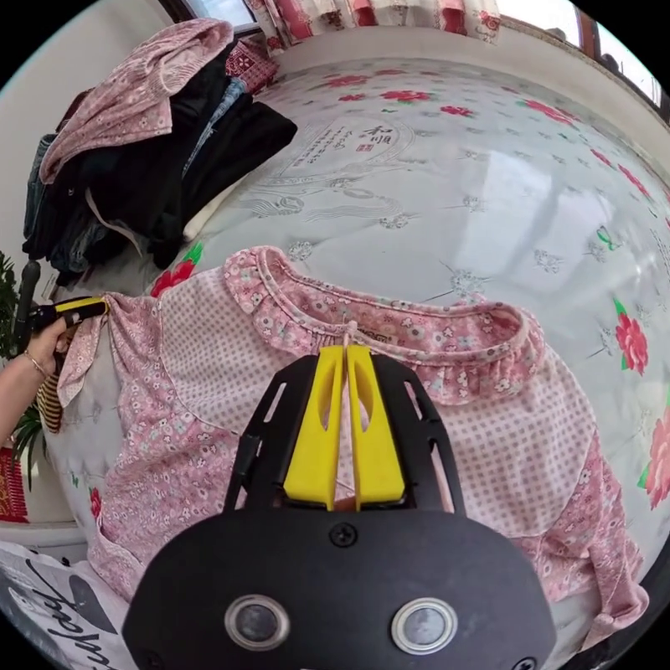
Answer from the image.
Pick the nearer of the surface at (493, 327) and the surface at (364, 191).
the surface at (493, 327)
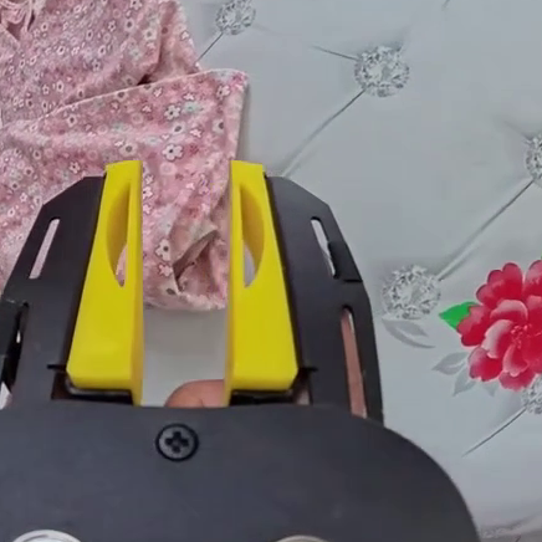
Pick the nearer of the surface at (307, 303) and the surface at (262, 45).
the surface at (307, 303)
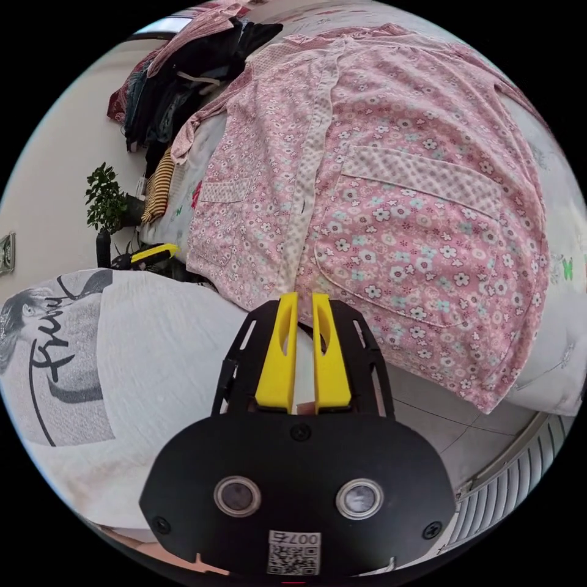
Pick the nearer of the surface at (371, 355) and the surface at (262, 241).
the surface at (371, 355)
